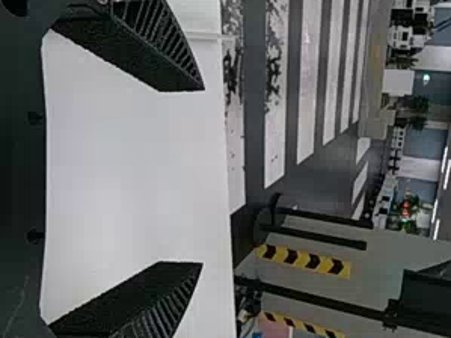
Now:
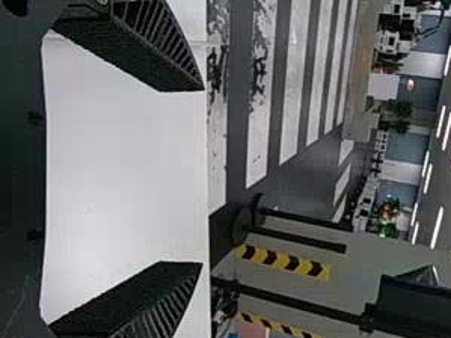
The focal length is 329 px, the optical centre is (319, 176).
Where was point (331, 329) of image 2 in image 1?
[354, 326]
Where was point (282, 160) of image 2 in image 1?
[300, 160]
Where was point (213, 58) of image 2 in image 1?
[228, 59]
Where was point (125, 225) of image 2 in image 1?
[150, 217]
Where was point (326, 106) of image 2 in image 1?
[341, 104]
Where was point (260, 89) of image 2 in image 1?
[275, 89]
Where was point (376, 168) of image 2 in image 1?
[394, 165]
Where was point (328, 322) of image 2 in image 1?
[351, 319]
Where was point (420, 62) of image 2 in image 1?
[435, 56]
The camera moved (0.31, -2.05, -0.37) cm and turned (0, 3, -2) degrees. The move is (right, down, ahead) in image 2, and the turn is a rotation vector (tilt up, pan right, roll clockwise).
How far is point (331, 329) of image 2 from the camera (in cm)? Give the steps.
Match in image 1: (354, 326)
Lens distortion: small
Corrected for the turn = (354, 326) rotated by (0, -3, 2) degrees = (331, 326)
Shift in y = 326 - 329 = -3 px, too small to triangulate
Depth: about 266.4 cm
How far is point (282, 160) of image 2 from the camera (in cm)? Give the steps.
Match in image 1: (300, 160)
Lens distortion: small
Corrected for the turn = (300, 160) rotated by (0, -3, 2) degrees = (283, 159)
Shift in x = 283 - 282 = 1 px, too small to triangulate
Depth: about 342.9 cm
